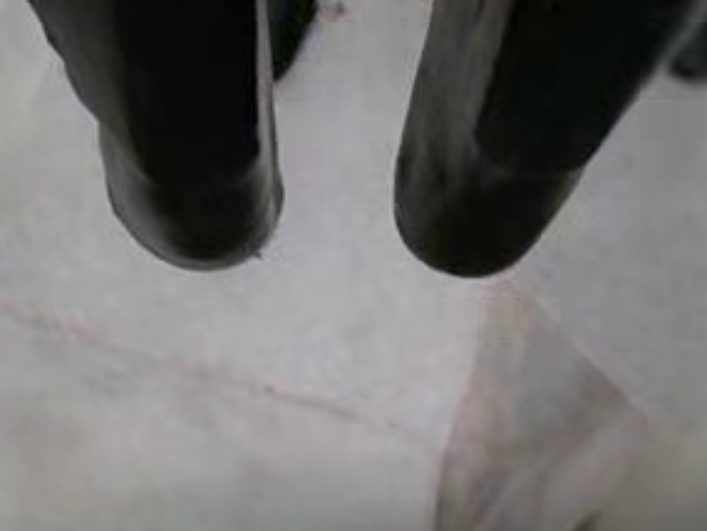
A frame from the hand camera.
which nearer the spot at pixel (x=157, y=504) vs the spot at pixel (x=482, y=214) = The spot at pixel (x=482, y=214).
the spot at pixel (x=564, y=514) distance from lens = 677 mm.
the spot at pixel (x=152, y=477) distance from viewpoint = 633 mm.
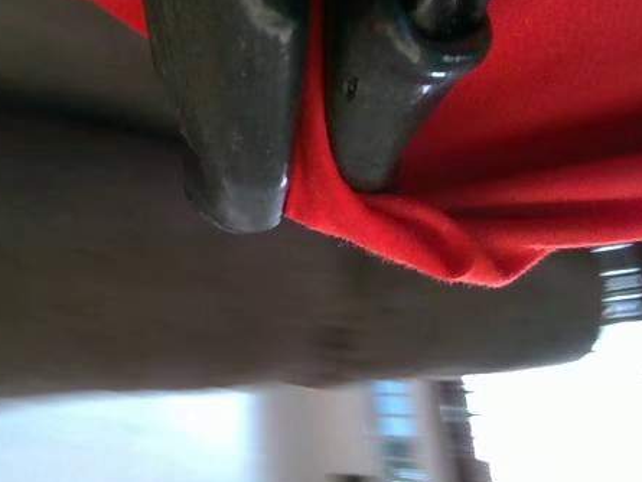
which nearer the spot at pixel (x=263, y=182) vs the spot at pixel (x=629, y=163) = The spot at pixel (x=263, y=182).
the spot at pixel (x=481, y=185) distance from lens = 101 mm.
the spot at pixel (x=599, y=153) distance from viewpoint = 104 mm.
